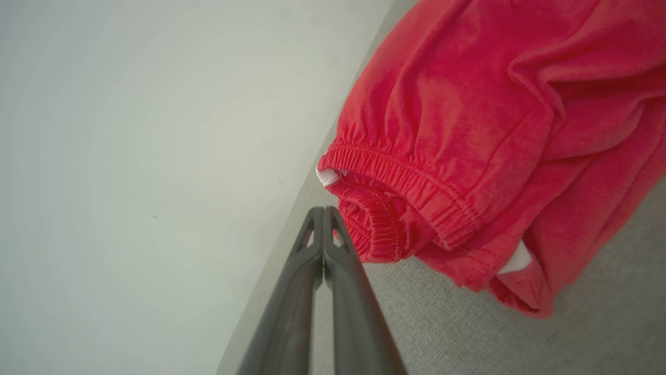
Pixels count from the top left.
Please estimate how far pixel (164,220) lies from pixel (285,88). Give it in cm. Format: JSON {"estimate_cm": 38.1}
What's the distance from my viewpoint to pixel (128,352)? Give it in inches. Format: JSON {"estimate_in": 26.5}
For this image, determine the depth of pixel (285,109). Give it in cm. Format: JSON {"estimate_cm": 51.1}
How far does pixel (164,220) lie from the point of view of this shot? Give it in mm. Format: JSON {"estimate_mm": 547}
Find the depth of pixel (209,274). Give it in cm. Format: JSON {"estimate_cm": 63.8}
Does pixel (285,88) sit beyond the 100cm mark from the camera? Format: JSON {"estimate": false}
